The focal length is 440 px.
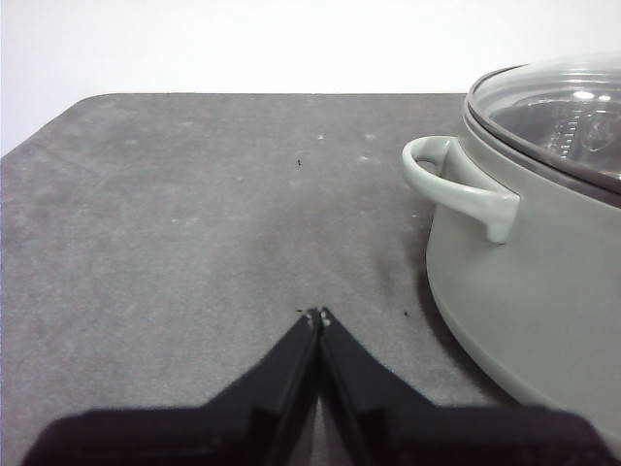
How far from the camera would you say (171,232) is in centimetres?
39.0

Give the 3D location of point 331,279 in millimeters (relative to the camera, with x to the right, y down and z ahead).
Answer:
(10, 35, 336)

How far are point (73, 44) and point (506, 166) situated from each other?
2.432 ft

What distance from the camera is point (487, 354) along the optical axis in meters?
0.231

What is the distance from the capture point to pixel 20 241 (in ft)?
1.250

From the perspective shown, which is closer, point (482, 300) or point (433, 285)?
point (482, 300)

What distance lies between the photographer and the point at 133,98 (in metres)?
0.730

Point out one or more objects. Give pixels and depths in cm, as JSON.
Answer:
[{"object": "steamer", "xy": [524, 319], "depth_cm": 20.5}]

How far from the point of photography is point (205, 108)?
683mm

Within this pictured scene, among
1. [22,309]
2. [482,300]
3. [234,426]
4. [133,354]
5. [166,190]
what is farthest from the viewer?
[166,190]

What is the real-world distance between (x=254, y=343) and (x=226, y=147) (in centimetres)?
33.3

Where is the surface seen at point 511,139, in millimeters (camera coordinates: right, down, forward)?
(88, -43, 200)

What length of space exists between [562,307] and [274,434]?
161 mm

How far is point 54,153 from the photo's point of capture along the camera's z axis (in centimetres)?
53.8

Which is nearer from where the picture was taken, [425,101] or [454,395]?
[454,395]

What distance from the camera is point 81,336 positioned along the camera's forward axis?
28.9 centimetres

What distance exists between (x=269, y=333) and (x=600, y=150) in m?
0.264

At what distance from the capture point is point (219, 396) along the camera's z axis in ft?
0.271
